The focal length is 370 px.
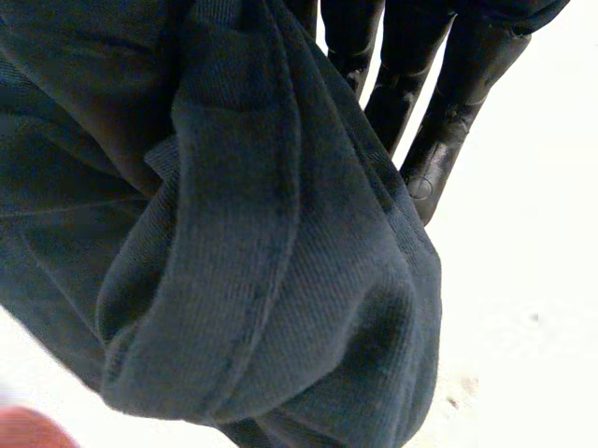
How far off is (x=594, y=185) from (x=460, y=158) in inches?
6.32

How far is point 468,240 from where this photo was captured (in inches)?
17.94

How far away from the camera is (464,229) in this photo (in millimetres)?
457

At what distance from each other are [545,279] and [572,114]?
0.207m

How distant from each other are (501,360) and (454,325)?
0.222 feet

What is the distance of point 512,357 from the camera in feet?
1.444

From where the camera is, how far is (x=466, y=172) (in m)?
0.461

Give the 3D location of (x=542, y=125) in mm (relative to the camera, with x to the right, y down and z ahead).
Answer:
(307, -119, 454)

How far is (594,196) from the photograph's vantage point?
0.442m

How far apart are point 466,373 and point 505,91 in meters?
0.357

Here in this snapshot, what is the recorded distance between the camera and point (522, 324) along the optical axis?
441mm

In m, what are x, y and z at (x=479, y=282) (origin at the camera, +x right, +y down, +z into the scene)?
(0.226, 0.076, 0.451)

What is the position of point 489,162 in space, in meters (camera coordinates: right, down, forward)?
(0.242, -0.073, 0.459)

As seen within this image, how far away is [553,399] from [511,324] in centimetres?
9.7

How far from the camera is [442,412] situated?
44.5 centimetres

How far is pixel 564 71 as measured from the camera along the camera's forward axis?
0.455 metres

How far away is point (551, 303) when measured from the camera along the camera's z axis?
1.441ft

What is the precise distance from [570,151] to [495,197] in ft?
0.347
